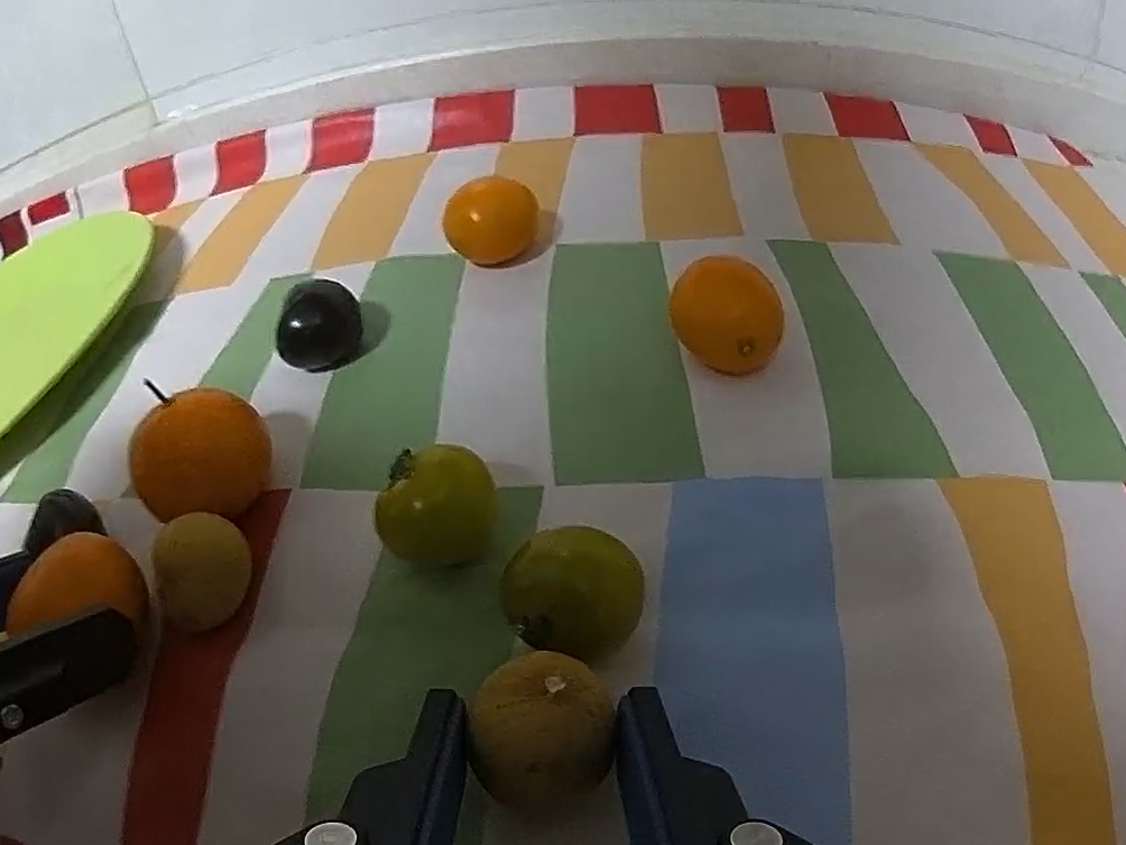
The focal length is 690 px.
- straight-line distance the green plate at 3,340 to the large orange at 727,315: 34.1 cm.
- the green tomato at 440,503 est. width: 2.7 cm.
- width of the yellowish fruit at 540,720: 2.4 cm.
- closer to viewer the yellowish fruit at 540,720 vs the green tomato at 440,503: The yellowish fruit.
